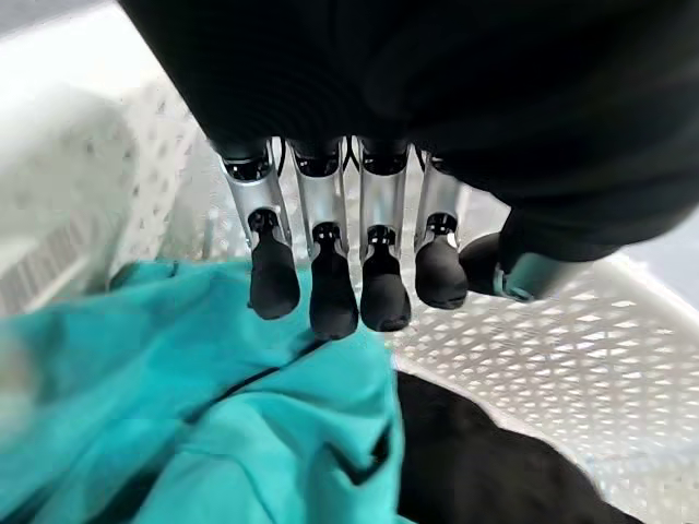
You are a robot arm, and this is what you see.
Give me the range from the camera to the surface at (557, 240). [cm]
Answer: 7.8 centimetres.
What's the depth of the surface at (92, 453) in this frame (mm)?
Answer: 134 millimetres.
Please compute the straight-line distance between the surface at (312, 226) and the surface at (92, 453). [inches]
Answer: 4.9 inches.
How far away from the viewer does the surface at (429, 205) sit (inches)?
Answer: 4.5 inches.
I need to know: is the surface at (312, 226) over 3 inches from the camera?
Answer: Yes.
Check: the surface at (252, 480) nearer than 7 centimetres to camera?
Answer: No.
